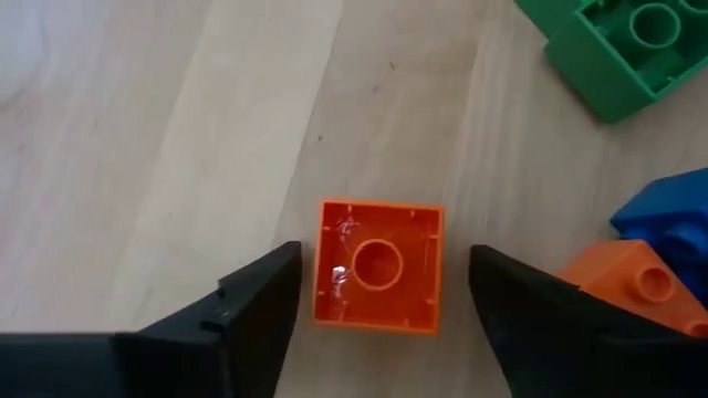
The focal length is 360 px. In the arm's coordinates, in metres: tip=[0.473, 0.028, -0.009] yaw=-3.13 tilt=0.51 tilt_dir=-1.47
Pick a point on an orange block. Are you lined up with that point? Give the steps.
Orange block: pixel (379, 266)
Going straight down, the gripper lands at: (390, 264)
Gap right in the picture ≈ -0.003 m
Gap up in the picture ≈ 0.000 m
Picture right, in the arm's axes = (cos(yaw), sin(yaw)) = (cos(-3.13), sin(-3.13)) = (-1.000, -0.012)
Picture up, in the arm's axes = (-sin(yaw), cos(yaw)) = (0.012, -1.000)
Move = gap right * picture right + gap up * picture up = -0.003 * (-1.000, -0.012) + 0.000 * (0.012, -1.000) = (0.003, 0.000) m
Goal = tip + move = (0.473, 0.028) + (0.003, 0.000) = (0.476, 0.028) m
Distance to move = sqrt(0.003^2 + 0.000^2) = 0.003 m
Lined up (within 0.02 m)? 0.003 < 0.02, so yes
